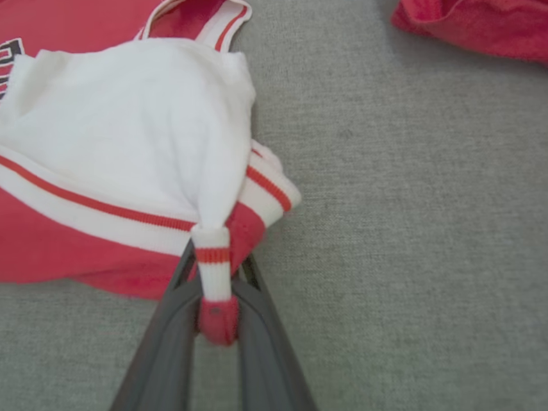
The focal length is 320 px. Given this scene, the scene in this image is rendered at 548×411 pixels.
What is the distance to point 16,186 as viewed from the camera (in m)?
0.122

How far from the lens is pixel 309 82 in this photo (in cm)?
17.1

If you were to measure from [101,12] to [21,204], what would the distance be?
148mm

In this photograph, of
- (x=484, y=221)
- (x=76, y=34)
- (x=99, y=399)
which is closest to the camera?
(x=99, y=399)

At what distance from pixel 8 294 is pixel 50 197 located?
0.054 m

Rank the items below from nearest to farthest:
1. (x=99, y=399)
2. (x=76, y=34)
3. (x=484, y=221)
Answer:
(x=99, y=399) < (x=484, y=221) < (x=76, y=34)

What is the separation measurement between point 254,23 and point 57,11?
136 mm

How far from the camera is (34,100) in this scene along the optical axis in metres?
0.142

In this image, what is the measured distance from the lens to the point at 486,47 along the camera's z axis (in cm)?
16.6

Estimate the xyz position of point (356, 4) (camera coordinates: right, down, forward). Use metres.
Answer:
(0.047, -0.119, 0.202)

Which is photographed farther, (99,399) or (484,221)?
(484,221)

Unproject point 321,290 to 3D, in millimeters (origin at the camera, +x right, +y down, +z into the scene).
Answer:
(17, 33, 125)

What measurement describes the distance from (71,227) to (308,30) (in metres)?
0.165

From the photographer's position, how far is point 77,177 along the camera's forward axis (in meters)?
0.122

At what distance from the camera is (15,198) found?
12.0cm

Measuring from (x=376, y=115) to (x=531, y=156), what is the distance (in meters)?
0.064

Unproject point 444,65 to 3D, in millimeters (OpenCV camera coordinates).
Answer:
(83, -70, 176)

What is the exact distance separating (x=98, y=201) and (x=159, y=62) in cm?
6.5

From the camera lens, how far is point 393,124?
158mm

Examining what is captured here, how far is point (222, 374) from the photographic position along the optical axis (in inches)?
4.45

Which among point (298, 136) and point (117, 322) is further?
point (298, 136)

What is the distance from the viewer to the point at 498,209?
0.455 ft
